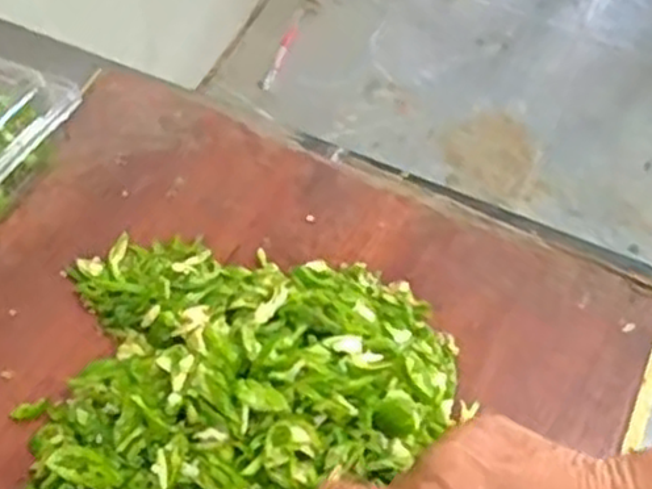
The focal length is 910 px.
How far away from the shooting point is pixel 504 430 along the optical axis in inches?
14.27

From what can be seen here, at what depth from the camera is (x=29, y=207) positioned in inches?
21.91

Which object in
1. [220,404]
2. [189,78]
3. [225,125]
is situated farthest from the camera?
[189,78]

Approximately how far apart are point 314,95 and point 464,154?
1.056 ft

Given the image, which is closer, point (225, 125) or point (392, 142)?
point (225, 125)

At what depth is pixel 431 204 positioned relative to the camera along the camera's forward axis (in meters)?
0.585

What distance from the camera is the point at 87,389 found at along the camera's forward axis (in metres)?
0.454

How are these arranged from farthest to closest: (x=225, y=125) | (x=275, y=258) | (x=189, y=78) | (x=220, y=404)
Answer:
(x=189, y=78)
(x=225, y=125)
(x=275, y=258)
(x=220, y=404)

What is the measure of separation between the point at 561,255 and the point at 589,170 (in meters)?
1.347

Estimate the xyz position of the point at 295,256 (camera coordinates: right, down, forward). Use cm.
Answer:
(-1.9, 0.8, 54.9)

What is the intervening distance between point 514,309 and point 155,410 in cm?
22.6

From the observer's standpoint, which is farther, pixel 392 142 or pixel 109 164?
pixel 392 142

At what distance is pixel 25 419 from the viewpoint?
1.520 ft

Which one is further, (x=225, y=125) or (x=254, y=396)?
(x=225, y=125)

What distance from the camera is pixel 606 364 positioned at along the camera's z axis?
1.744 feet

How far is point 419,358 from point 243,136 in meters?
0.203

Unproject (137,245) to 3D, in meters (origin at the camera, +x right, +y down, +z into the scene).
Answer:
(-0.111, 0.000, 0.529)

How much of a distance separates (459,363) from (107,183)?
0.805ft

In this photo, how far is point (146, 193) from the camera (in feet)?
1.853

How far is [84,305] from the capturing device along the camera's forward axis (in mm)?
510

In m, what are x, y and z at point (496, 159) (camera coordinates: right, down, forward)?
(0.336, -0.167, 1.821)

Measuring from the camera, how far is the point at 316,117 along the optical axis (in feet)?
5.973

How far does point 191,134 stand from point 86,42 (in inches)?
33.09
